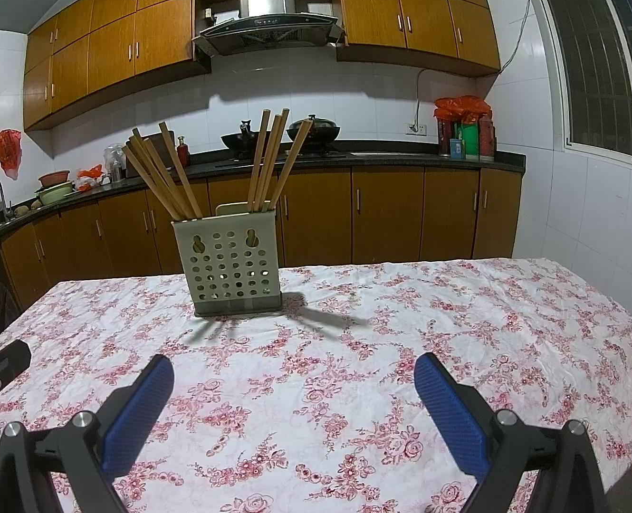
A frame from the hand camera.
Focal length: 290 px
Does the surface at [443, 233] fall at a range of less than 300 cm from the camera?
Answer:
yes
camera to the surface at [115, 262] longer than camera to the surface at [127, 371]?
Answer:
yes
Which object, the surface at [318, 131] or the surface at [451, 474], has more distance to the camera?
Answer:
the surface at [318, 131]
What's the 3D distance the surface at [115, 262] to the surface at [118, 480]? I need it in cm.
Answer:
181 cm
